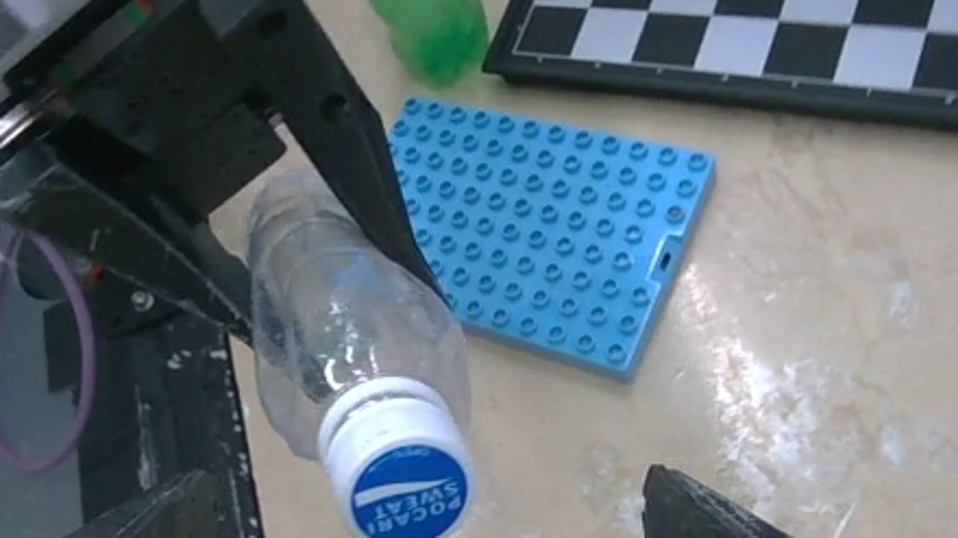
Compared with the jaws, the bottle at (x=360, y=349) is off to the left.
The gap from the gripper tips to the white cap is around two centimetres.
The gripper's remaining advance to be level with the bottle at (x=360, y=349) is five centimetres.
